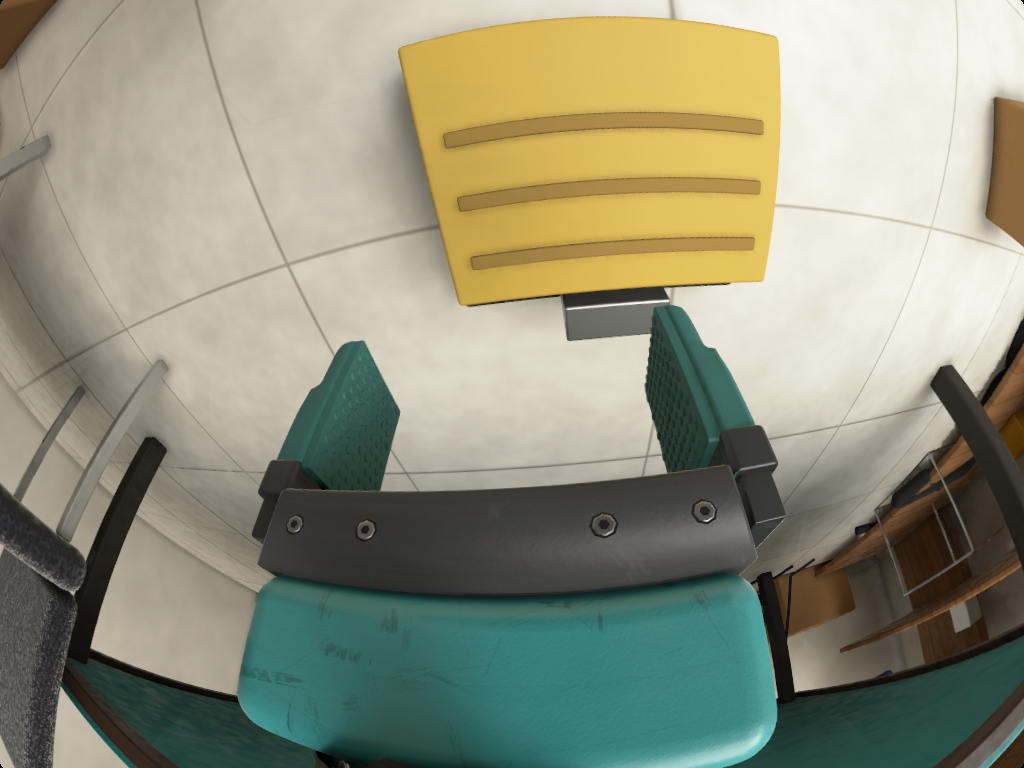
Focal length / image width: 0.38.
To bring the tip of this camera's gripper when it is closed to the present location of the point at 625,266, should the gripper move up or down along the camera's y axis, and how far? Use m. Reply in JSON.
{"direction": "up", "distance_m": 0.089}

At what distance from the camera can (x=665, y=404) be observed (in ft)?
0.352

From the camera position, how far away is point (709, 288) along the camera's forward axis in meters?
0.454

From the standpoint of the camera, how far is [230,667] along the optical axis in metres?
1.786

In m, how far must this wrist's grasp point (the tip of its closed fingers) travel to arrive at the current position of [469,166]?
0.190

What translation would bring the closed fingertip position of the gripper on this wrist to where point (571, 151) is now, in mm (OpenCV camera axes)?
(42, -157, 104)

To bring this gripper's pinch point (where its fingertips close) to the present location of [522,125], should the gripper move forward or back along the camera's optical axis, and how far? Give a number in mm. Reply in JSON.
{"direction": "forward", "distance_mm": 89}

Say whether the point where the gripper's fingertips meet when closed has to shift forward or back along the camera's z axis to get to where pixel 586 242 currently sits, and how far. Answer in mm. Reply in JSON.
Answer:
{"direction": "forward", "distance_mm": 150}

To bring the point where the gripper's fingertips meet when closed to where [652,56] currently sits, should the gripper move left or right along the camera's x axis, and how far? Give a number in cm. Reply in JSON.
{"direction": "right", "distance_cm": 9.6}

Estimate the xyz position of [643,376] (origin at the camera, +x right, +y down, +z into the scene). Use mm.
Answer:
(203, -12, 570)

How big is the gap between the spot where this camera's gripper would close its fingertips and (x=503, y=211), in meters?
0.183

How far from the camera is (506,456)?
2.380ft

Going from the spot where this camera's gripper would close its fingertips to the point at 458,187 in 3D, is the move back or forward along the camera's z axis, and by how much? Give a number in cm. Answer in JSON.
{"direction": "forward", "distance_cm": 12.4}

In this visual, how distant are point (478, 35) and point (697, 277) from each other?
0.255 metres

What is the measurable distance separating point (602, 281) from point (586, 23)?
20.4 centimetres

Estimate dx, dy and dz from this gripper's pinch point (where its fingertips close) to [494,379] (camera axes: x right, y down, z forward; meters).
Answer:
(-0.026, 0.000, 0.451)

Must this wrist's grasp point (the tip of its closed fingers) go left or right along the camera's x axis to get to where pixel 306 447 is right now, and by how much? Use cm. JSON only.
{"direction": "left", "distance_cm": 5.4}

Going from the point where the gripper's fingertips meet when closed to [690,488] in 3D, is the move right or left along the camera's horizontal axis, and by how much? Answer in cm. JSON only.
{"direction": "right", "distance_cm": 3.2}

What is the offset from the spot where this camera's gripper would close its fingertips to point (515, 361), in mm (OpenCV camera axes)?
(5, -26, 425)

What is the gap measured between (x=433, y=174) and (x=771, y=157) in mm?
264
